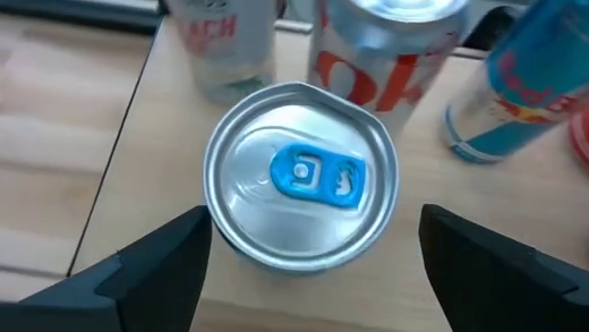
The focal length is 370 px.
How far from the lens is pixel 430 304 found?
0.699 ft

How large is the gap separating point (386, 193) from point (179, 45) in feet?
0.742

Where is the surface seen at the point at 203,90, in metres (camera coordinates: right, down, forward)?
(-0.060, -0.050, 0.239)

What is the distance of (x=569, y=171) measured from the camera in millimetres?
245

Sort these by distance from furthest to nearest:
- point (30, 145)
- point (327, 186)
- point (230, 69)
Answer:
point (30, 145) → point (230, 69) → point (327, 186)

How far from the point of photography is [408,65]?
14.3cm

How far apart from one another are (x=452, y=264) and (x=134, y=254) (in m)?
0.073

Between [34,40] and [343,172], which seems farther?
[34,40]

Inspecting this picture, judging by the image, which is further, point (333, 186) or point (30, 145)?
point (30, 145)

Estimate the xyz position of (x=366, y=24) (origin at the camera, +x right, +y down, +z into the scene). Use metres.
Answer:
(0.027, -0.052, 0.135)

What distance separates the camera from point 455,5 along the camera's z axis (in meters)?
0.134

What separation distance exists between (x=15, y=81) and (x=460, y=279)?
364 mm

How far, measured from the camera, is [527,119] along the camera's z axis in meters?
0.186

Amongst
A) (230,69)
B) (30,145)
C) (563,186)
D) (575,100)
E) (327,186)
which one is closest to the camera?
(327,186)

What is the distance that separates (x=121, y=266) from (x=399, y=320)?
0.182 m

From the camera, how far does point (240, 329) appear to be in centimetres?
20.5

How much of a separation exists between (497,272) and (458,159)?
187mm

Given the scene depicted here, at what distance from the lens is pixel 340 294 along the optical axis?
21.3cm

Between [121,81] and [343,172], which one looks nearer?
[343,172]

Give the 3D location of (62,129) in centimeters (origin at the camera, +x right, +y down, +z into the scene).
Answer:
(-18.7, -2.9, 29.0)

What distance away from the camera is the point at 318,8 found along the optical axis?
0.150 metres

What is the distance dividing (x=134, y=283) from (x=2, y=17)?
15.31 inches

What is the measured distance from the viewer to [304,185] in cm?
9.5
